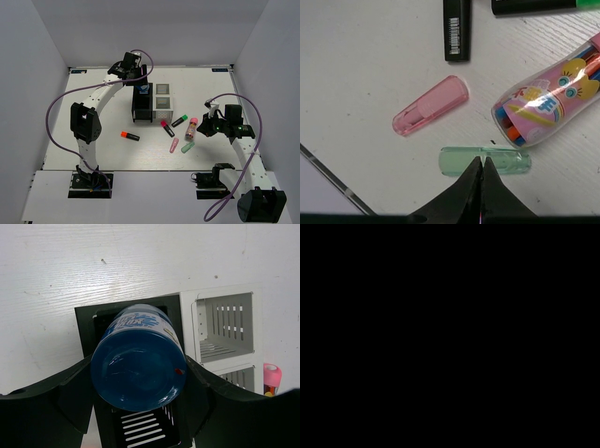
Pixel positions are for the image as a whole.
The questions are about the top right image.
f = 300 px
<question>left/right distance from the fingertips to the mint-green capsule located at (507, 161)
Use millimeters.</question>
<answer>16 mm right.</answer>
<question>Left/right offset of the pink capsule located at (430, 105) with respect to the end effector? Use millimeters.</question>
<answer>56 mm left.</answer>
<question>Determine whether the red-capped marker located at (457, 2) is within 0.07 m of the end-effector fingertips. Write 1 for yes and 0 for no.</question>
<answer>0</answer>
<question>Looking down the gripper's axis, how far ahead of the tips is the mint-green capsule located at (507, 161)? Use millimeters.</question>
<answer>About 66 mm.</answer>
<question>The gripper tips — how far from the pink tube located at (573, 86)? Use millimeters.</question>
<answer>About 104 mm.</answer>
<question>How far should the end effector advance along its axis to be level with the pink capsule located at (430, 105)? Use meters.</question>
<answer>About 0.118 m.</answer>
